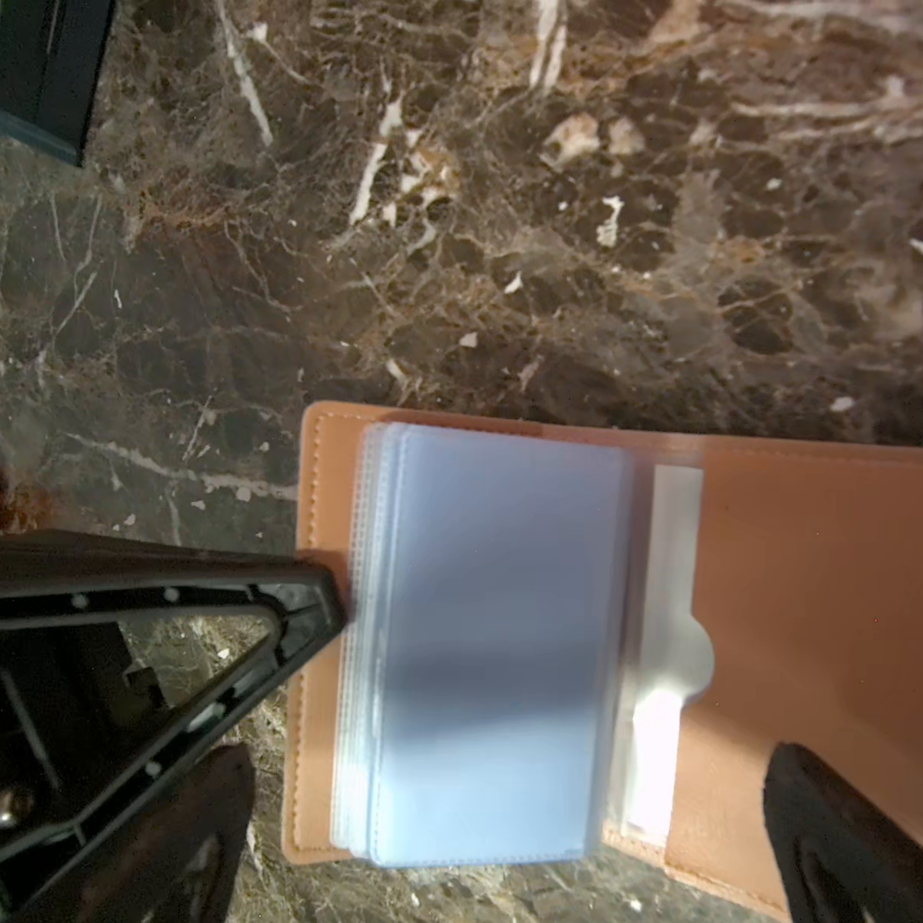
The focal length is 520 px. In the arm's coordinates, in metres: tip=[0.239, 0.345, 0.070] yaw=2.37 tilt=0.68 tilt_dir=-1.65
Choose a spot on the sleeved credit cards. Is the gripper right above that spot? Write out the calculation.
Sleeved credit cards: at (491, 639)
Spot straight below the gripper: (555, 717)
Error right in the picture ≈ -0.011 m
Error up in the picture ≈ 0.017 m
Picture right, in the arm's axes = (cos(yaw), sin(yaw)) = (cos(2.37), sin(2.37)) = (-0.717, 0.697)
Picture up, in the arm's axes = (-sin(yaw), cos(yaw)) = (-0.697, -0.717)
Move = error right * picture right + error up * picture up = -0.011 * (-0.717, 0.697) + 0.017 * (-0.697, -0.717) = (-0.004, -0.020) m
Target = tip + move = (0.239, 0.345) + (-0.004, -0.020) = (0.235, 0.325) m
Length of the move = sqrt((-0.004)^2 + (-0.020)^2) = 0.02040 m
Lined up (within 0.02 m)? 0.02040 >= 0.02, so no
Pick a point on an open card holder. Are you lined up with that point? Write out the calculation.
Open card holder: at (851, 598)
Spot straight below the gripper: (555, 717)
Error right in the picture ≈ 0.061 m
Error up in the picture ≈ 0.026 m
Picture right, in the arm's axes = (cos(yaw), sin(yaw)) = (cos(2.37), sin(2.37)) = (-0.717, 0.697)
Picture up, in the arm's axes = (-sin(yaw), cos(yaw)) = (-0.697, -0.717)
Move = error right * picture right + error up * picture up = 0.061 * (-0.717, 0.697) + 0.026 * (-0.697, -0.717) = (-0.062, 0.024) m
Target = tip + move = (0.239, 0.345) + (-0.062, 0.024) = (0.177, 0.369) m
Length of the move = sqrt((-0.062)^2 + 0.024^2) = 0.066 m
Lined up (within 0.02 m)? 0.066 >= 0.02, so no
